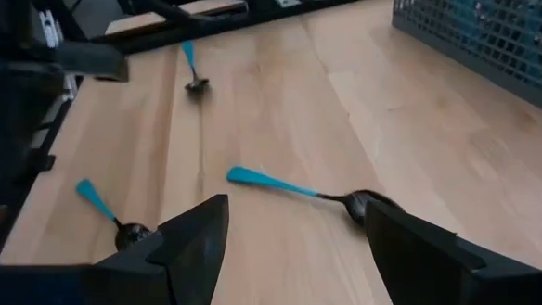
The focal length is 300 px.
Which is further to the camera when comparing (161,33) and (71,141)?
(161,33)

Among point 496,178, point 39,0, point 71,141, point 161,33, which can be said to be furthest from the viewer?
point 161,33

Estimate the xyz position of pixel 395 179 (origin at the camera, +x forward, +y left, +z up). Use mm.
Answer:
(305, -127, -27)

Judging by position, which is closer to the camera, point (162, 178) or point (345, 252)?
point (345, 252)

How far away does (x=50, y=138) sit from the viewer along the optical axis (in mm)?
447

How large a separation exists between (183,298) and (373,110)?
0.35 meters

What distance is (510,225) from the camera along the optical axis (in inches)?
10.07

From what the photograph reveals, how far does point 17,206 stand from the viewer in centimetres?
36.9

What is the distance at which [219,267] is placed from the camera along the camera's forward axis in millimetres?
93

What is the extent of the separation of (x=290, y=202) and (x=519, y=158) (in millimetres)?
232

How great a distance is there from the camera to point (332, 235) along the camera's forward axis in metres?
0.28

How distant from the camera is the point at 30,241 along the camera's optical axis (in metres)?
0.33

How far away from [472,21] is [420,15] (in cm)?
8.5

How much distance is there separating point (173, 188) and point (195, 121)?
11.1 cm

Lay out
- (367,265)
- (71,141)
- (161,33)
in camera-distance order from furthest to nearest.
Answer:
1. (161,33)
2. (71,141)
3. (367,265)

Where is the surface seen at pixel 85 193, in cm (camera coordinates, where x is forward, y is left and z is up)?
(35.9, 22.2, -4.9)

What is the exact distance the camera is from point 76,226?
1.096 ft

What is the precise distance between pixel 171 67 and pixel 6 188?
0.29m

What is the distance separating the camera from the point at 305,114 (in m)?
0.39

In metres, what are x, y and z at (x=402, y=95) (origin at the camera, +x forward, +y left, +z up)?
(0.382, -0.168, 0.072)

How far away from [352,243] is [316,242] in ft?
0.10

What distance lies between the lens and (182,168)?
1.201 ft
